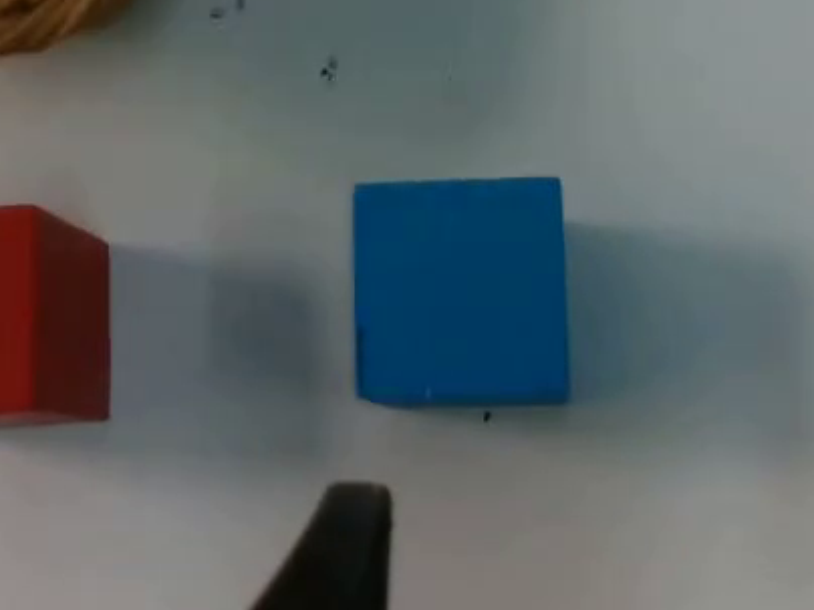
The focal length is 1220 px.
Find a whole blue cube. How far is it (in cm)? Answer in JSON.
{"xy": [460, 260], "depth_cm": 28.4}
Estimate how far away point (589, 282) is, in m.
0.330
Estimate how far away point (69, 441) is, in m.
0.335
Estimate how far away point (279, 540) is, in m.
0.325
